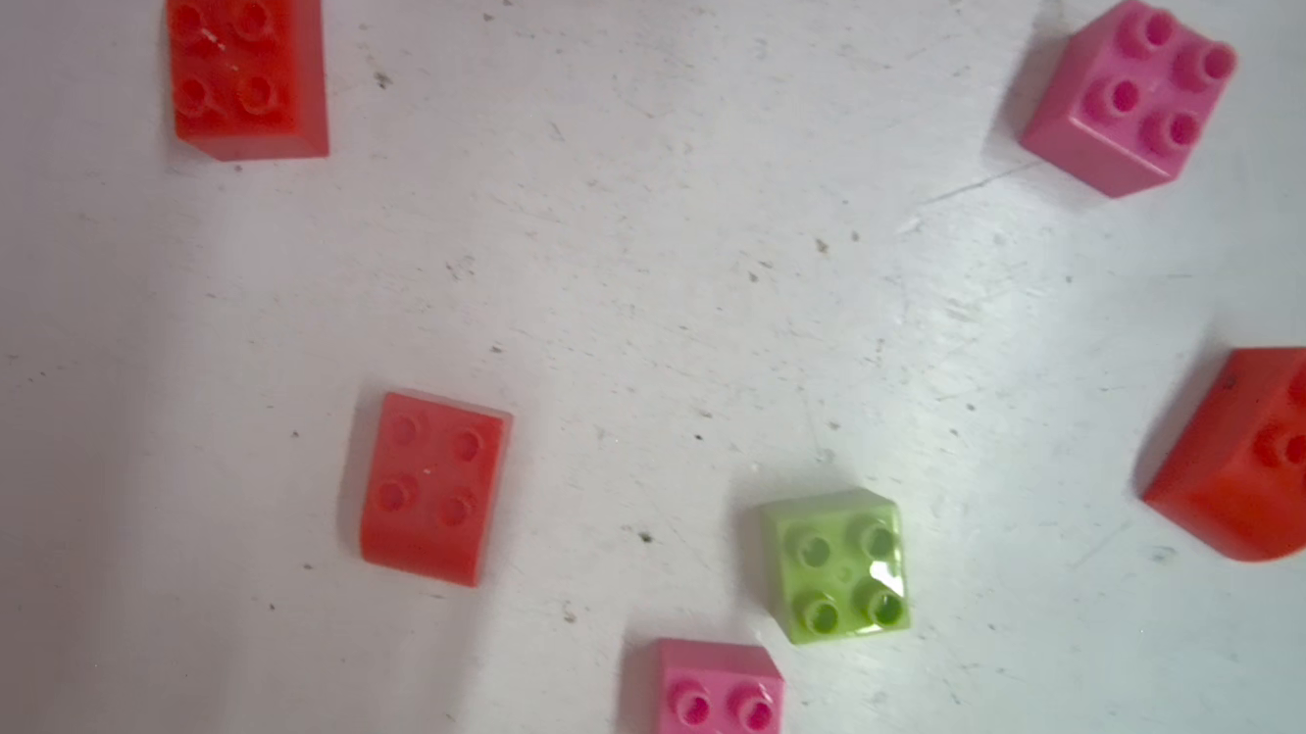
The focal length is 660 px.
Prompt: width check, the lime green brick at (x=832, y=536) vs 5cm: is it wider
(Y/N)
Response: N

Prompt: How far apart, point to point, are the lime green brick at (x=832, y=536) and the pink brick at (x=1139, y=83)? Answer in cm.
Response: 12.4cm

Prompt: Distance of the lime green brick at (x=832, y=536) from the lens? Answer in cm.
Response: 16.9cm

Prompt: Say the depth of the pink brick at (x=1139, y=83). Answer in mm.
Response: 156mm

